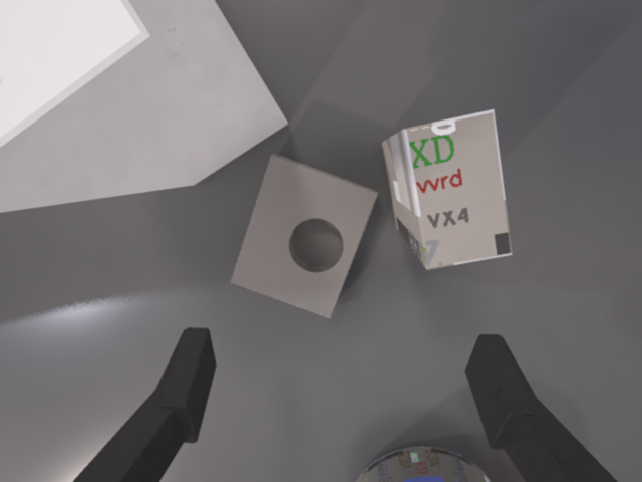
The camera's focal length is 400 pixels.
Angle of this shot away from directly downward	12 degrees
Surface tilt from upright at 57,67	90 degrees
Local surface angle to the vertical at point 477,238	90 degrees
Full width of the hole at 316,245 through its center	2.6cm
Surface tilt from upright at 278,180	90 degrees
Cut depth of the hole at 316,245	1.3cm
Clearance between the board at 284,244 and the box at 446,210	0.7cm
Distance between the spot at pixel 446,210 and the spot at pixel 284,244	9.2cm
